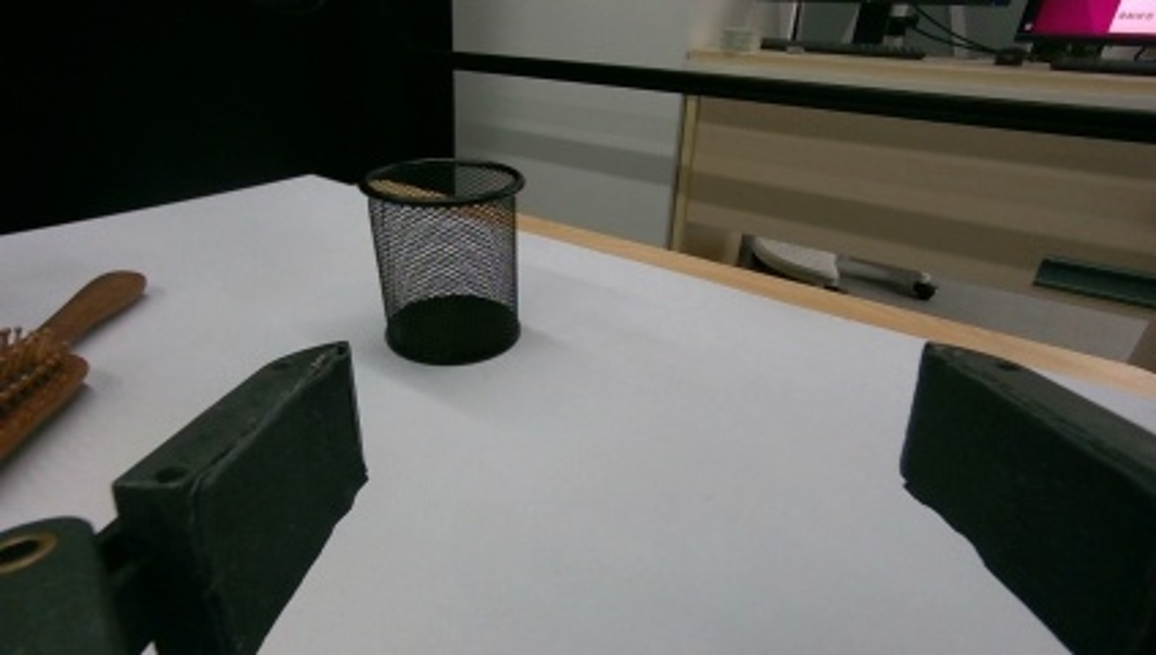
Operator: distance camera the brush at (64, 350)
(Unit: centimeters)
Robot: About 29.5 cm.
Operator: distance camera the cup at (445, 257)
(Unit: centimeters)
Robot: About 30.7 cm.
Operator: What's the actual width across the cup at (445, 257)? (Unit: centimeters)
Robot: 7.5 cm wide.
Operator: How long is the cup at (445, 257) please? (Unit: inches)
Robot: Around 4.9 in long.
